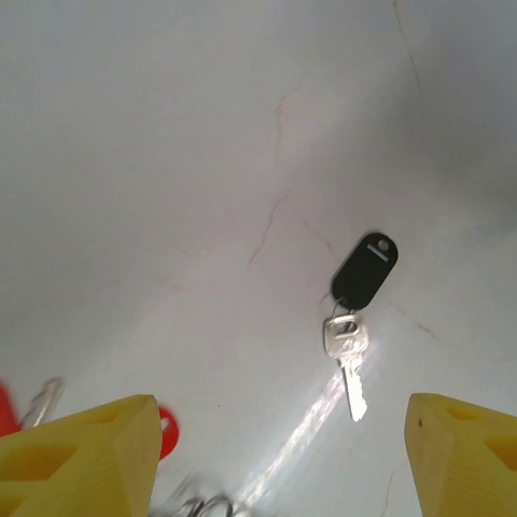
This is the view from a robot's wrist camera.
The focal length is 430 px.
Query: Is it untrue that the silver key near (x=346, y=334) is not right of the red tag near (x=171, y=430)?
Result: yes
Query: Would taping a card over the left half of the image leave the silver key near (x=346, y=334) mostly uncovered?
Result: yes
Query: Swiping on a touchscreen showing this image from the black key near (x=355, y=284) straight over to the red tag near (x=171, y=430), would the swipe go left or right?
Result: left
Query: Should the camera swing left or right to carry the black key near (x=355, y=284) away from the centre of the view?
Result: left
